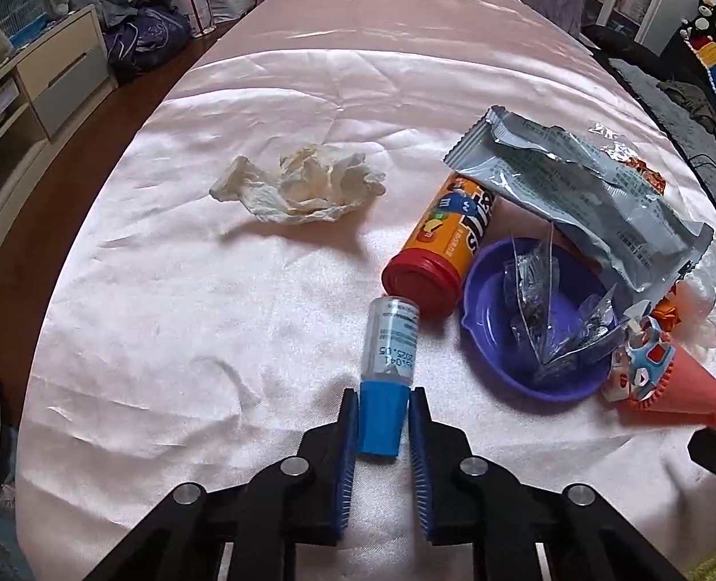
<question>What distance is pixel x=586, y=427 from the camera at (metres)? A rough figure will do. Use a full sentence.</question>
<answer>The z-distance from the camera to pixel x=586, y=427 is 0.12 m.</answer>
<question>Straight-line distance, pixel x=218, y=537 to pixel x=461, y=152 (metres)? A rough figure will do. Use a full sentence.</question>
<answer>Pixel x=218, y=537 and pixel x=461, y=152 sit about 0.17 m from each other.</answer>
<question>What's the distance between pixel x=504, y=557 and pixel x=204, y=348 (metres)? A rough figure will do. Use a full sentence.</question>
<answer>Pixel x=504, y=557 and pixel x=204, y=348 sit about 0.13 m from each other.</answer>
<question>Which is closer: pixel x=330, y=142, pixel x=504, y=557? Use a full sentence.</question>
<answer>In the comparison between pixel x=330, y=142 and pixel x=504, y=557, the closer to the camera is pixel x=504, y=557.</answer>
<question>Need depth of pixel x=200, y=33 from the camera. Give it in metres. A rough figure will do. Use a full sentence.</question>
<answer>The distance between the camera and pixel x=200, y=33 comes out to 1.40 m.</answer>
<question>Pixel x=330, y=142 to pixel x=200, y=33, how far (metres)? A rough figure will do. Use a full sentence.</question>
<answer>In the real scene, pixel x=330, y=142 and pixel x=200, y=33 are separated by 1.97 m, point to point.</answer>
